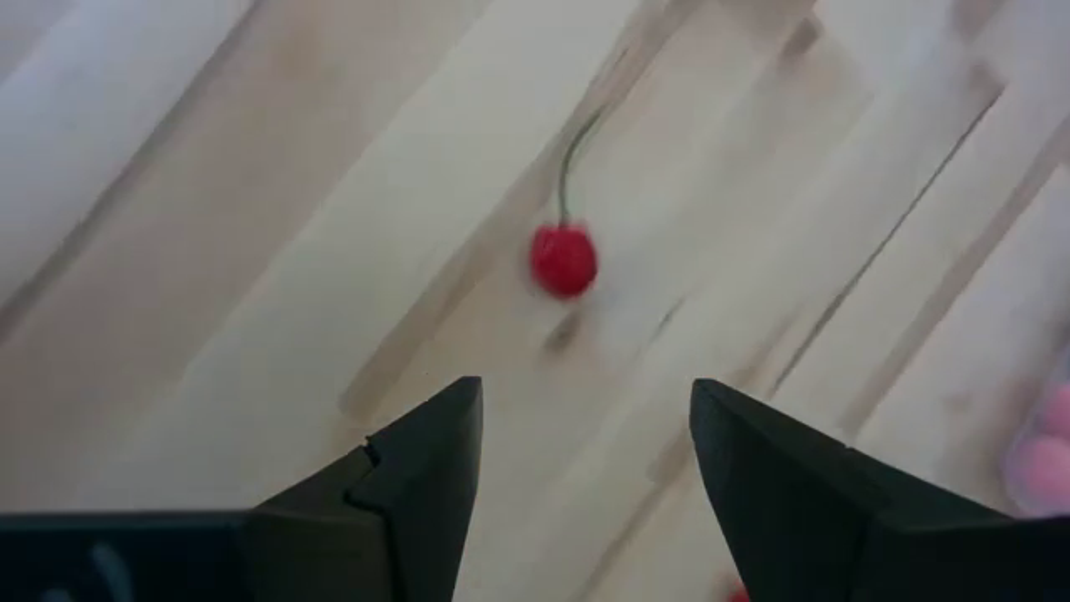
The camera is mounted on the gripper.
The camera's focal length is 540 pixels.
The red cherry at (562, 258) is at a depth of 18.4 cm.
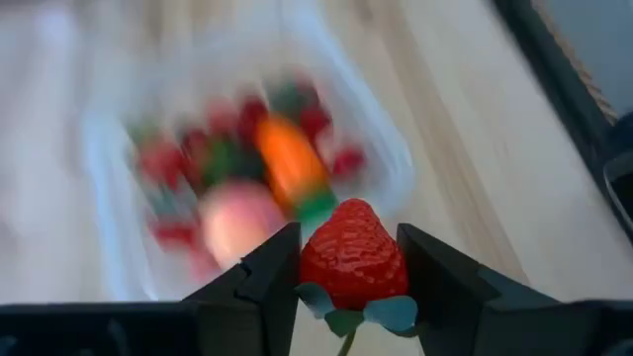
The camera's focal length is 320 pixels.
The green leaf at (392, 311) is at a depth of 7.7 cm.
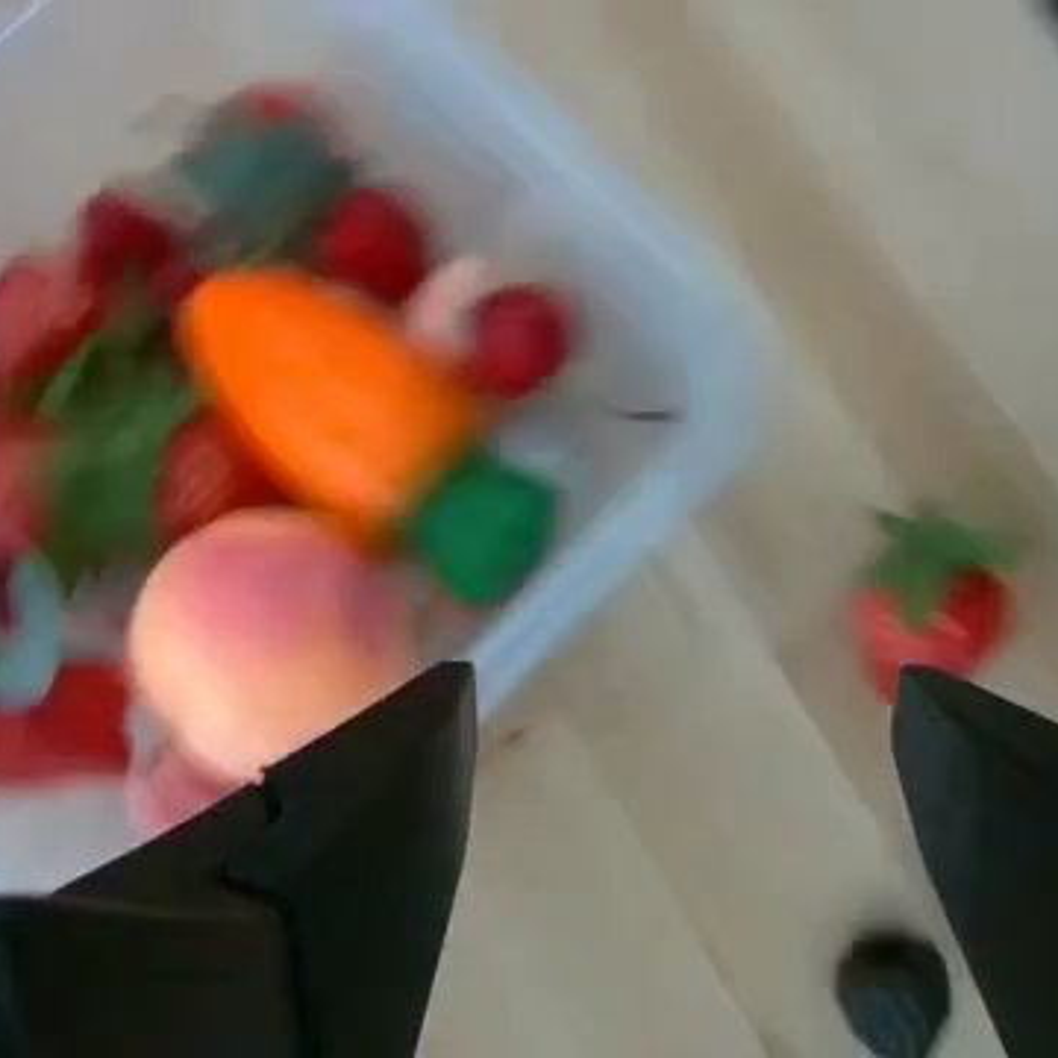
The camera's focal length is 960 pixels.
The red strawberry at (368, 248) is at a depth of 20.9 cm.
